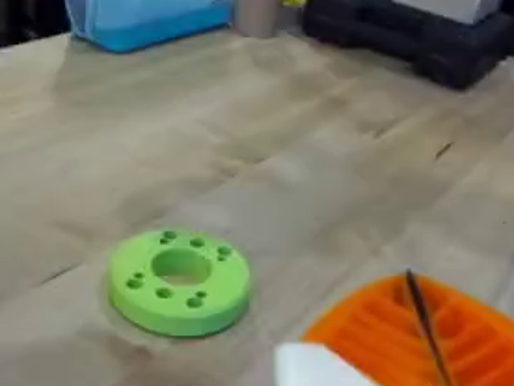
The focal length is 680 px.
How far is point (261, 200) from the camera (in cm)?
55.0
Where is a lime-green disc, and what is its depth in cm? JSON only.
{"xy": [177, 269], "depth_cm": 44.5}
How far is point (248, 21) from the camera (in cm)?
87.6
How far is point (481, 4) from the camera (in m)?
0.847
